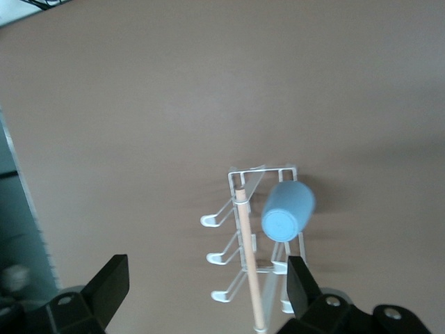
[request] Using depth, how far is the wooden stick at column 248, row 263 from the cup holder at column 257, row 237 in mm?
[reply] 182 millimetres
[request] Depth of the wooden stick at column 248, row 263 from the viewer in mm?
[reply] 400 millimetres
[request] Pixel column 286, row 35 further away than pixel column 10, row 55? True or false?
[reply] False
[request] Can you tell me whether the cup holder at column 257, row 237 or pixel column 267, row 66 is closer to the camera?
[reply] Pixel column 267, row 66
